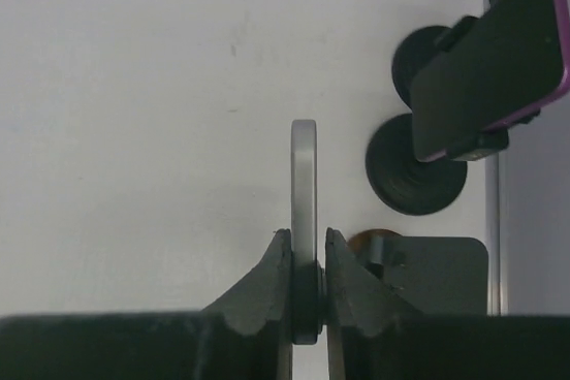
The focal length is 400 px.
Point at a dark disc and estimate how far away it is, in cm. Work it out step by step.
Position in the image: (417, 188)
Edge pixels: (373, 136), (448, 204)
Size in the image = sqrt((448 - 373)^2 + (204 - 136)^2) = 101 px
Real size: about 10.7 cm
Distance from the camera = focal length * real size / size in the image = 400 * 10.7 / 101 = 42.4 cm
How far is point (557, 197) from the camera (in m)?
0.42
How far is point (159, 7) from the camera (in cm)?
42.3
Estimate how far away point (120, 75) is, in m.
0.40
